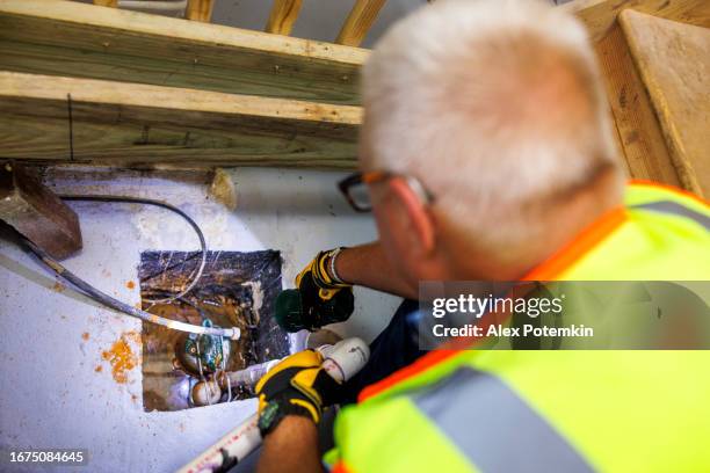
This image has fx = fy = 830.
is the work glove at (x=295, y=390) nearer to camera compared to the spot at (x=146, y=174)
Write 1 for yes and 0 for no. 1
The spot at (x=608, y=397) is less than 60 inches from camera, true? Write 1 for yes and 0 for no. 1
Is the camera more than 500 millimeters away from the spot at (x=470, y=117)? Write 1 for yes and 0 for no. 1
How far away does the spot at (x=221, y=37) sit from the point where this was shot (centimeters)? 130.0
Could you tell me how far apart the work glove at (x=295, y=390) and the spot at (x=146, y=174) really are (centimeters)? 52.7
